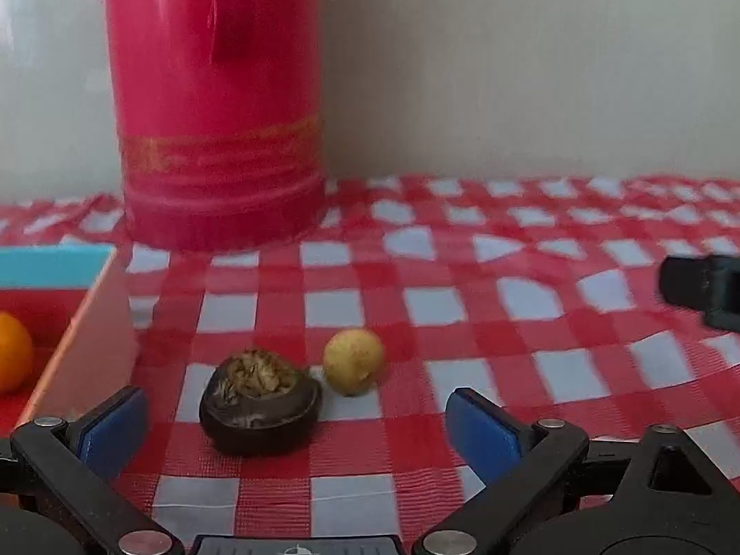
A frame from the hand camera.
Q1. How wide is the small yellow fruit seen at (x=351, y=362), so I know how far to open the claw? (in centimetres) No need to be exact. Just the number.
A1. 3

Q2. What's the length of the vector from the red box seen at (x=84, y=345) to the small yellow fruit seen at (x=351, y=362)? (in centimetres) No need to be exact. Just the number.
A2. 10

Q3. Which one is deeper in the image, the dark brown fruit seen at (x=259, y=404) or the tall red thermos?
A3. tall red thermos

